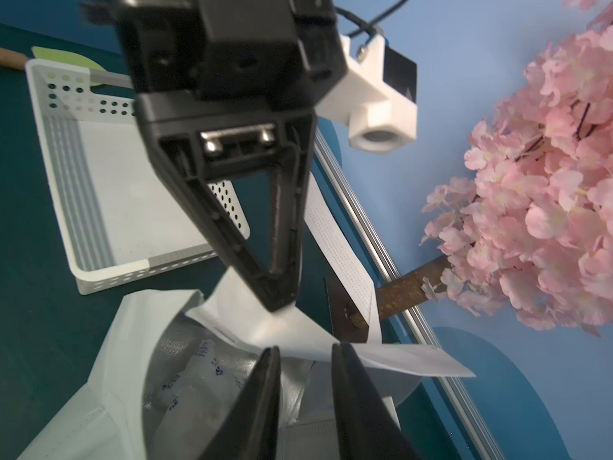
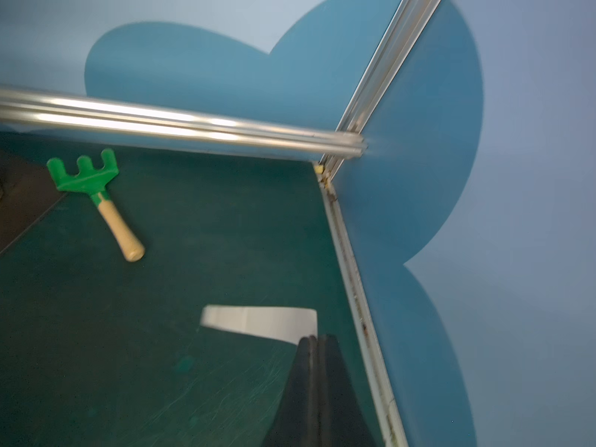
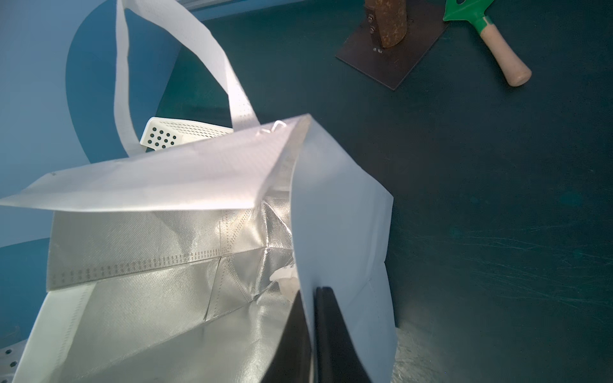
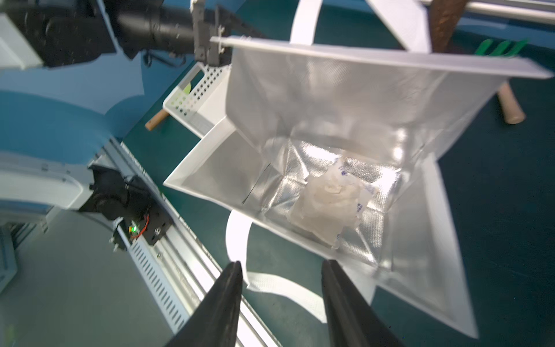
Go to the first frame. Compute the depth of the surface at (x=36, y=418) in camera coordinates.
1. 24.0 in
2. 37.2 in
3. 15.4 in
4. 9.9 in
4
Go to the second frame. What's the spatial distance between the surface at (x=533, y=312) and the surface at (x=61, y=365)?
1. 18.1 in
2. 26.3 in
1
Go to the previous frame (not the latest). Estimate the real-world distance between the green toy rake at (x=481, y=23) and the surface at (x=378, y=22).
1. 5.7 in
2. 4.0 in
1
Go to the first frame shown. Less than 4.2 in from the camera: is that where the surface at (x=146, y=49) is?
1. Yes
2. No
1
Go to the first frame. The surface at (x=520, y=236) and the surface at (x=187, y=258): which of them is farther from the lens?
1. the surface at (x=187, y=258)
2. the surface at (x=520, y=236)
1
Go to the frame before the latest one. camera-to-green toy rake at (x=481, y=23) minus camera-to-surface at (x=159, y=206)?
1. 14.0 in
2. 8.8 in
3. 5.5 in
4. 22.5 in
2
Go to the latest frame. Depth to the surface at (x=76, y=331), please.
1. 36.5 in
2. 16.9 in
2
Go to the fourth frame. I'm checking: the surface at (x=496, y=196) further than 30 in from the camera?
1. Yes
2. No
2
